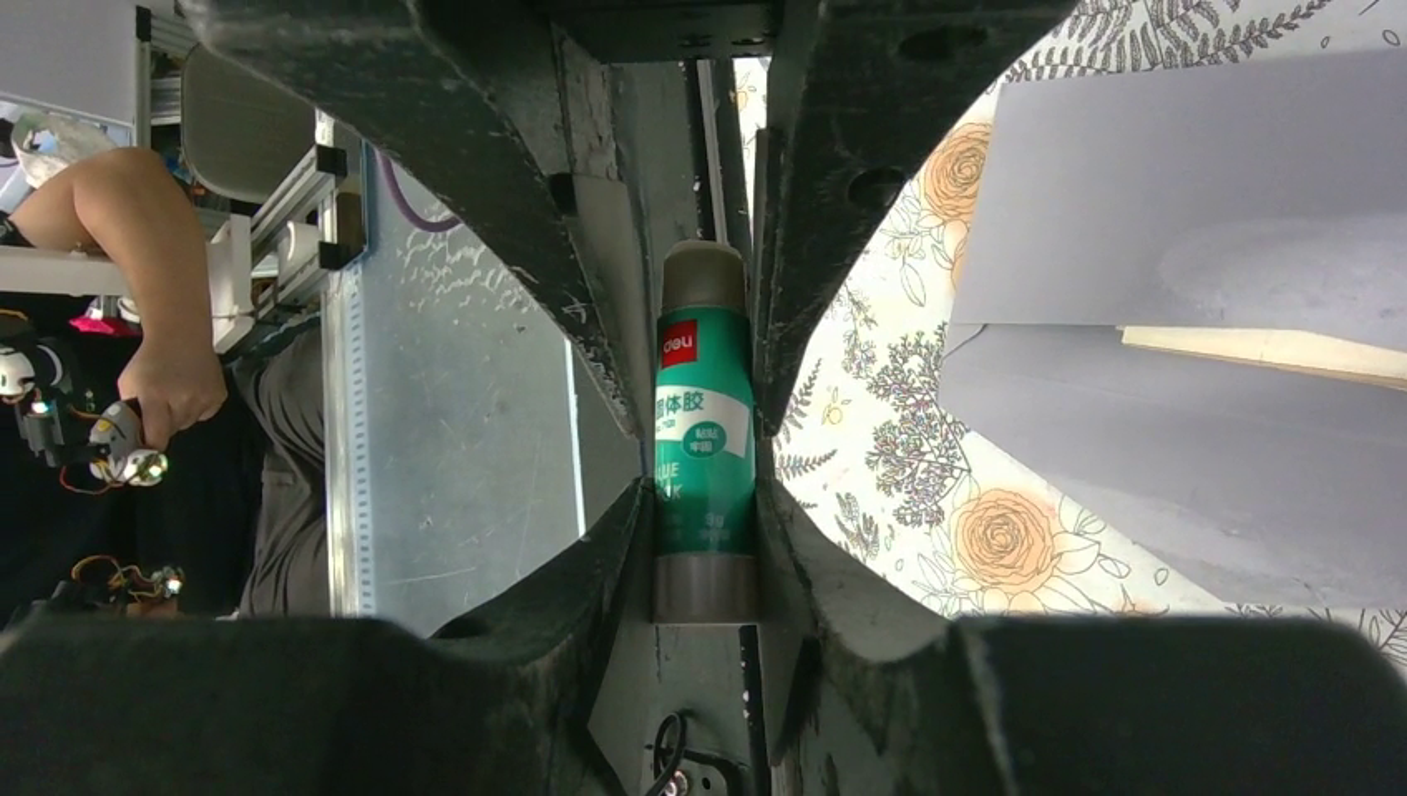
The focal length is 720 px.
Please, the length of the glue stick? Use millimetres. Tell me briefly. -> About 76mm, I think.
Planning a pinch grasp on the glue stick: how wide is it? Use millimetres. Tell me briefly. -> Roughly 18mm.
